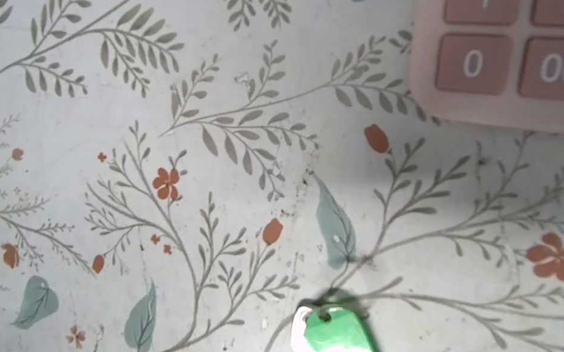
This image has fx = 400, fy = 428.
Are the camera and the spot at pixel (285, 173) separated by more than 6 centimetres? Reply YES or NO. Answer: YES.
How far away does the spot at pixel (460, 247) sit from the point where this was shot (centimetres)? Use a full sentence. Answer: From the lens, the spot at pixel (460, 247) is about 13.0 centimetres away.
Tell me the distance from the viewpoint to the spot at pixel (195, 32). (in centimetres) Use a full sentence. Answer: From where the picture was taken, the spot at pixel (195, 32) is about 15.2 centimetres away.
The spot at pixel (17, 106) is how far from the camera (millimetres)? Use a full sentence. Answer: The camera is separated from the spot at pixel (17, 106) by 186 millimetres.
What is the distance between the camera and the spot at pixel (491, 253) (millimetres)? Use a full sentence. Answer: The distance between the lens and the spot at pixel (491, 253) is 127 millimetres.
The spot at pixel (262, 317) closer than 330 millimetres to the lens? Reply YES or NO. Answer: YES.
